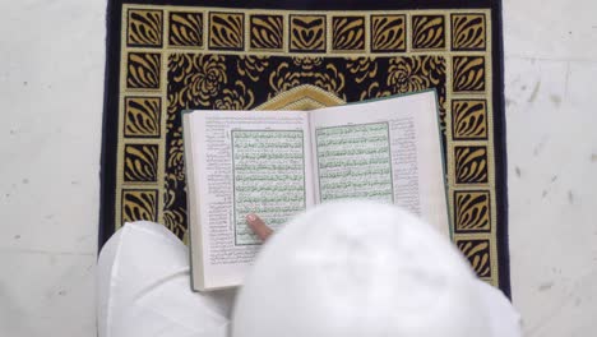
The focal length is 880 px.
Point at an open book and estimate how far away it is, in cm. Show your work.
Location: (302, 171)
Endpoints: (190, 202), (438, 135)
Size in the image = sqrt((438 - 190)^2 + (202 - 135)^2) = 257 px
True size: about 40.9 cm
Distance = focal length * true size / size in the image = 880 * 40.9 / 257 = 140.0 cm
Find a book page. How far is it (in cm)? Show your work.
Location: (245, 184)
Endpoints: (211, 286), (268, 112)
Size in the image = sqrt((268 - 211)^2 + (286 - 112)^2) = 183 px
True size: about 29.0 cm
Distance = focal length * true size / size in the image = 880 * 29.0 / 183 = 139.5 cm
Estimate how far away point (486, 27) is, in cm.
160.0
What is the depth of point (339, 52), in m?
1.587
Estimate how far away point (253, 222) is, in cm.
138.2
